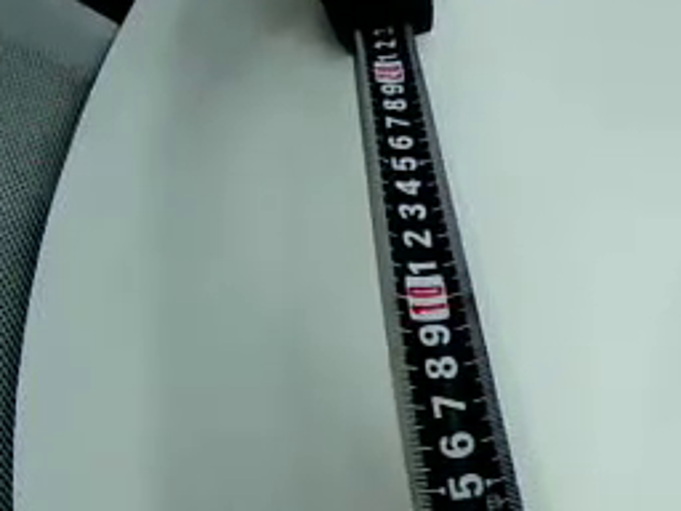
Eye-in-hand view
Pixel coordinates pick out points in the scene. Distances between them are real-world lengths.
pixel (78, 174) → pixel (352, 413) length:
210 millimetres.
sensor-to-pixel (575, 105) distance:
180 millimetres.
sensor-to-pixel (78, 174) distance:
273 millimetres.
